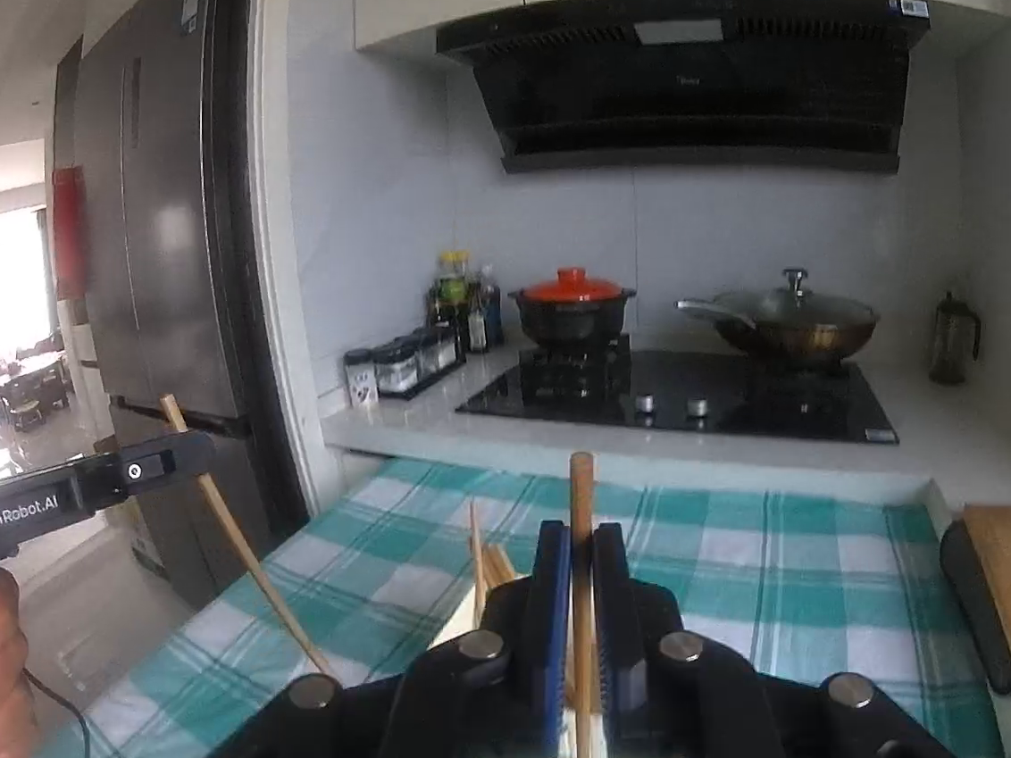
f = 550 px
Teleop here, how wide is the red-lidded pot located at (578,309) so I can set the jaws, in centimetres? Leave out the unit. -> 20.3
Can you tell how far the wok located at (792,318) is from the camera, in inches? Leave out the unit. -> 33.1
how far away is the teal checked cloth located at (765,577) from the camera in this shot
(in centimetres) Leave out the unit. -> 58.2
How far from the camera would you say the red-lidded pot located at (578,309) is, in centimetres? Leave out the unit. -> 99.8
